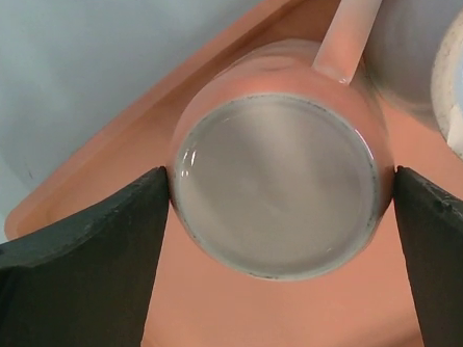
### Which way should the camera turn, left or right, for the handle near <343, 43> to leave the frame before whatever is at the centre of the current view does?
left

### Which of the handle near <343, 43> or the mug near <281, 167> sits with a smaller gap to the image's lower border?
the mug

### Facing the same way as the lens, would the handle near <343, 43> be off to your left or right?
right

